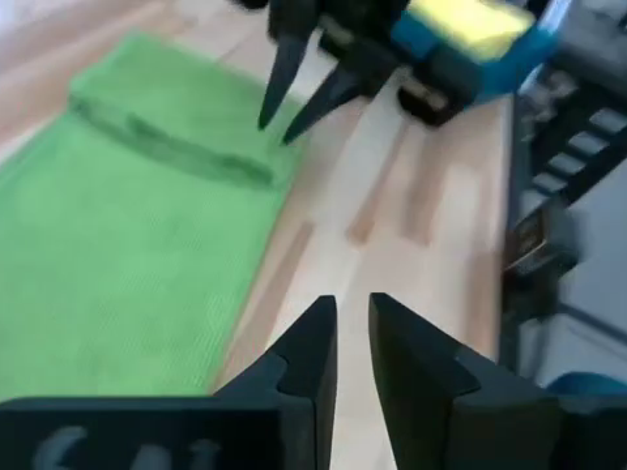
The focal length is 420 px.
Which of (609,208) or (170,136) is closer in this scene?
(170,136)

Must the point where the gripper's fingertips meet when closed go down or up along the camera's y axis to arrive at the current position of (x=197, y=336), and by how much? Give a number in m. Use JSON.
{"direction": "down", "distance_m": 0.031}

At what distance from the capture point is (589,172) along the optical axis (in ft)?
2.103

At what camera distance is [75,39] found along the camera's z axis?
32.8cm

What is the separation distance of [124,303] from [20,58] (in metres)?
0.214

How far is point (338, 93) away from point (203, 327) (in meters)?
0.160

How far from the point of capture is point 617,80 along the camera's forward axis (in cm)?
56.8

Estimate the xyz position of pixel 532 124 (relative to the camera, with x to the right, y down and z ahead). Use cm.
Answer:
(33.1, -16.7, 64.1)

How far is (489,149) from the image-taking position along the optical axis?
420 millimetres

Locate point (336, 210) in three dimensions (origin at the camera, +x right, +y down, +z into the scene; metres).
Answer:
(0.016, -0.017, 0.302)

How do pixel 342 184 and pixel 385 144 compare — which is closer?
pixel 342 184

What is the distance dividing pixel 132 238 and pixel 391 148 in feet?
0.750

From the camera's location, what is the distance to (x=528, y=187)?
1.297 feet

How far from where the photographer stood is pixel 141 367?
19.7cm

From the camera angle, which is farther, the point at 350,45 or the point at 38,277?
the point at 350,45

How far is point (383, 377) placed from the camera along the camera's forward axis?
8.8 cm

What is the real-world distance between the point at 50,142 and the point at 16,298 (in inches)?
4.29

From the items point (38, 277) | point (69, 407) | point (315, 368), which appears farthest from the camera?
point (38, 277)

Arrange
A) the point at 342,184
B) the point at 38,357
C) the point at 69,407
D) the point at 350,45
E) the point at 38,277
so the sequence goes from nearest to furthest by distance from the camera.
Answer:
the point at 69,407, the point at 38,357, the point at 38,277, the point at 350,45, the point at 342,184

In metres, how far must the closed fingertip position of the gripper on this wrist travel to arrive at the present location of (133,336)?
0.139

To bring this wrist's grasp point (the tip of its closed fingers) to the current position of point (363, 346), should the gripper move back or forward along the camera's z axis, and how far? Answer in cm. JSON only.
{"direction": "forward", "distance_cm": 13.2}

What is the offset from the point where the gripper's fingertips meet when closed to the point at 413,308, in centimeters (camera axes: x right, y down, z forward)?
(5.4, 2.7, 16.0)

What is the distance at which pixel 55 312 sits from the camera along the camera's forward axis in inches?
7.86

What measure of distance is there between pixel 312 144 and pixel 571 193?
53.0 centimetres

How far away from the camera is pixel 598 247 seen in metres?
1.491

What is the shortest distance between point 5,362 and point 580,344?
4.424 feet

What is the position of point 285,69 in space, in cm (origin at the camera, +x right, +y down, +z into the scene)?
(-1.7, -10.2, 26.1)
